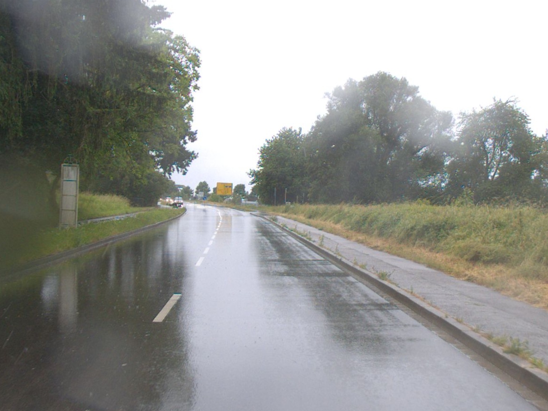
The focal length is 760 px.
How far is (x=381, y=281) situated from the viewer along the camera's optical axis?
47.3 ft

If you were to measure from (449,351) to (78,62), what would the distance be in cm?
2388

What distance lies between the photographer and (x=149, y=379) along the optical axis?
6620 mm

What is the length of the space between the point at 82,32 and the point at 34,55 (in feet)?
5.80

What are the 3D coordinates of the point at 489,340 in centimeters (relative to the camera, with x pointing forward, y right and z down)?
(801, 227, 136)

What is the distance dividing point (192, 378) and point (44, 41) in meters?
20.6

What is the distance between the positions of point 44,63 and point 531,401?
79.2 ft

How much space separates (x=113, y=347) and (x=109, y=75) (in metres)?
20.4

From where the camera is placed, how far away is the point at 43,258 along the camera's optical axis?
60.7 ft

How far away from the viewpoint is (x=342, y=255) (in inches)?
830

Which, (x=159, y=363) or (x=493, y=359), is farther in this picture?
(x=493, y=359)

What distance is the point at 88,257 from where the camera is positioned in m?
24.7

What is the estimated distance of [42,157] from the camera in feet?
94.1

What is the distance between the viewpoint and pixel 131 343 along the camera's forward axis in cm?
827

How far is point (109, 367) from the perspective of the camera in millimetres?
7042

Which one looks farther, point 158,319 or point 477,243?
point 477,243

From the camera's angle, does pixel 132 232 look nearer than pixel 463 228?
No

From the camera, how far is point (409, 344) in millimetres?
8516

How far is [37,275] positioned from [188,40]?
2741cm

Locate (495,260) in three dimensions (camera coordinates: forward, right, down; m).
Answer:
(17.36, 5.06, 1.19)

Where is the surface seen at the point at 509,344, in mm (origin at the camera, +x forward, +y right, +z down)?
(7852, 2437, 1367)

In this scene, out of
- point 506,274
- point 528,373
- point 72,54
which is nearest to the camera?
point 528,373

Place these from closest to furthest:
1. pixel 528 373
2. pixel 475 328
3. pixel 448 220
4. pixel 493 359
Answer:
pixel 528 373, pixel 493 359, pixel 475 328, pixel 448 220
